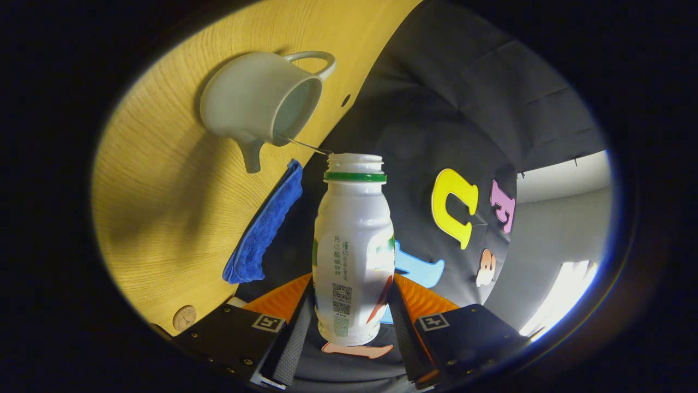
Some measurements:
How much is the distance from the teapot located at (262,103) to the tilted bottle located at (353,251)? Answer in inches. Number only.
3.9
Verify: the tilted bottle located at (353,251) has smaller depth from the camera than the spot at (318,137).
Yes.
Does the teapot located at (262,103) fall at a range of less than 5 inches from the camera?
Yes.
